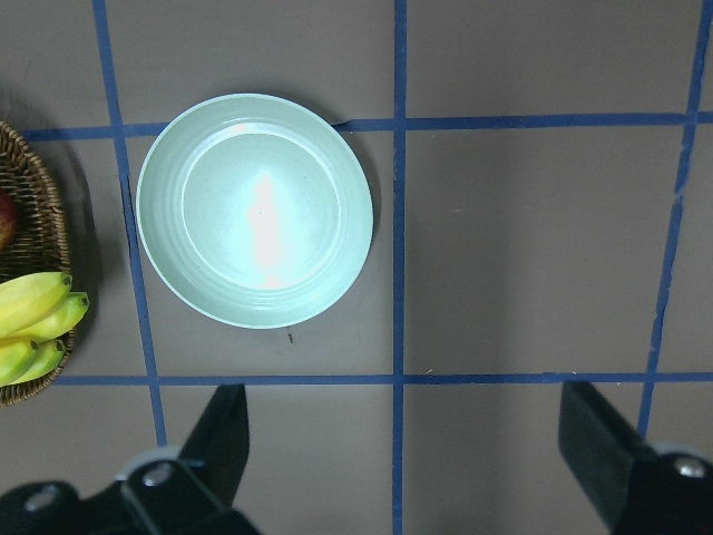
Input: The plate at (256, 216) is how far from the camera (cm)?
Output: Roughly 45.1 cm.
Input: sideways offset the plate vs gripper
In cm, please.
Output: 11.2 cm to the left, more or less.
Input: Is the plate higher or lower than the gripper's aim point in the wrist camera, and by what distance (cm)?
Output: A correction of 2.0 cm up.
